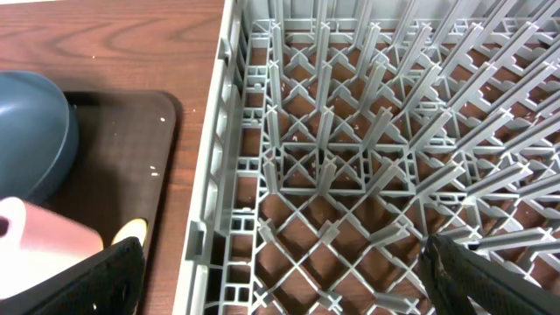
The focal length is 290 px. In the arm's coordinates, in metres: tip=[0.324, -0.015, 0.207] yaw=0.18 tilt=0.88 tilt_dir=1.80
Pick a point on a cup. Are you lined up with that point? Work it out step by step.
Cup: pixel (44, 241)
Going straight down, the gripper lands at: (289, 281)
Gap right in the picture ≈ -0.200 m
Gap up in the picture ≈ 0.026 m
Picture right, in the arm's axes = (cos(yaw), sin(yaw)) = (cos(0.18), sin(0.18)) = (0.984, 0.179)
Picture up, in the arm's axes = (-sin(yaw), cos(yaw)) = (-0.179, 0.984)
Move = gap right * picture right + gap up * picture up = -0.200 * (0.984, 0.179) + 0.026 * (-0.179, 0.984) = (-0.201, -0.010) m
Goal = tip + move = (0.324, -0.015) + (-0.201, -0.010) = (0.123, -0.025) m
Length of the move = sqrt((-0.201)^2 + (-0.010)^2) = 0.201 m
Lined up (within 0.02 m)? 0.201 >= 0.02, so no
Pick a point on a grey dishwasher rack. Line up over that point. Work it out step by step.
Grey dishwasher rack: pixel (351, 131)
Going straight down, the gripper lands at: (289, 281)
Gap right in the picture ≈ 0.074 m
Gap up in the picture ≈ 0.159 m
Picture right, in the arm's axes = (cos(yaw), sin(yaw)) = (cos(0.18), sin(0.18)) = (0.984, 0.179)
Picture up, in the arm's axes = (-sin(yaw), cos(yaw)) = (-0.179, 0.984)
Move = gap right * picture right + gap up * picture up = 0.074 * (0.984, 0.179) + 0.159 * (-0.179, 0.984) = (0.044, 0.170) m
Goal = tip + move = (0.324, -0.015) + (0.044, 0.170) = (0.368, 0.155) m
Length of the move = sqrt(0.044^2 + 0.170^2) = 0.176 m
Already lined up (within 0.02 m)? 0.176 >= 0.02, so no
